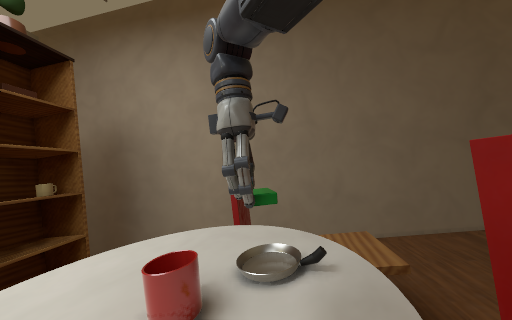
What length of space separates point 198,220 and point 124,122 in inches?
67.92

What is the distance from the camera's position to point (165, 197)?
2.638m

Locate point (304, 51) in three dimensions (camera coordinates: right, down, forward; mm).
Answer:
(603, -1350, 2435)

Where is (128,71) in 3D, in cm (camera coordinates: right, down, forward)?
(-180.0, -125.0, 276.3)

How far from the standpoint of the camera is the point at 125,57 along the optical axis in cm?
277.6

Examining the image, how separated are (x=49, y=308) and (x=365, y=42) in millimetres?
3130

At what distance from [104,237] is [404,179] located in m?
3.958

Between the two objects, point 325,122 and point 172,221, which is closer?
point 325,122

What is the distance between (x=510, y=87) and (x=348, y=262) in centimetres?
319.3

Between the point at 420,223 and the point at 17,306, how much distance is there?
9.878 feet

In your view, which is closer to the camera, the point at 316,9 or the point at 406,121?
the point at 406,121

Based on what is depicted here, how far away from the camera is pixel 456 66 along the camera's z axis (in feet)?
7.217

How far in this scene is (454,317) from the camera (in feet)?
3.629

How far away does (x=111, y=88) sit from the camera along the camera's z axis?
279.4 cm

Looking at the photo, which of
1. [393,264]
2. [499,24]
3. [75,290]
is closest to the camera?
[75,290]

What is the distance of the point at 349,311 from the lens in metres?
0.328

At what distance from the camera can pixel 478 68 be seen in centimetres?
216.9

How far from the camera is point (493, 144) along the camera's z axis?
1.507 feet

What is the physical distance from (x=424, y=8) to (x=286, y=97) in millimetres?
1849

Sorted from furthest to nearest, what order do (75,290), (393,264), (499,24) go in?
(499,24) > (393,264) > (75,290)

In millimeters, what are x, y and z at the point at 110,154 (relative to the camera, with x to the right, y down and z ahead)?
(-2058, -78, 2769)

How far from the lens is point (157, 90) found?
8.841ft

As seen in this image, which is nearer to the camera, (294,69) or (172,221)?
(294,69)
